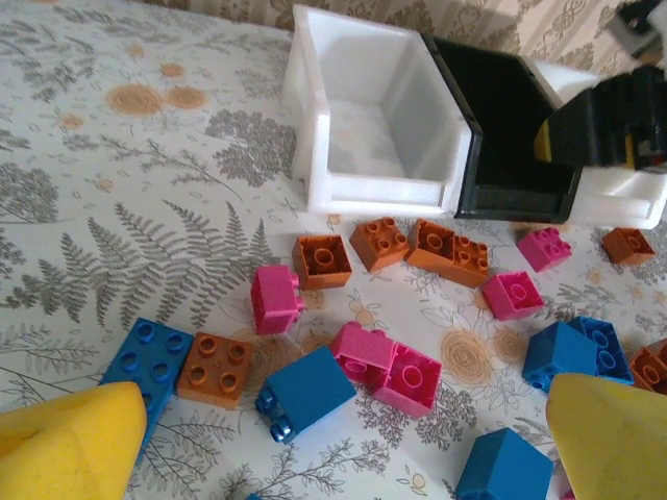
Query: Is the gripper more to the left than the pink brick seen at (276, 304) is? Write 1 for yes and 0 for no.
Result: 0
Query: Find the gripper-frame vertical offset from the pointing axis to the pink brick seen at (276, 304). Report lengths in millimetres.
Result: It's 56mm down in the gripper's frame.
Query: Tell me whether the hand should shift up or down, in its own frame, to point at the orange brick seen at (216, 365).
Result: Go down.
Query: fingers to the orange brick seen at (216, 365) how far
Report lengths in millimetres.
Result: About 138mm.
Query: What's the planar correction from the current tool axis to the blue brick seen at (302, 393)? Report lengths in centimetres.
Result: You'd move 2.0cm left and 8.3cm down.
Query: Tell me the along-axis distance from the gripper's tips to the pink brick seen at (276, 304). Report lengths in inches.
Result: Approx. 4.9in.
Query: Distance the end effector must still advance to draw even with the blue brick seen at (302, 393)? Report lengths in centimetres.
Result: Looks like 8.4cm.
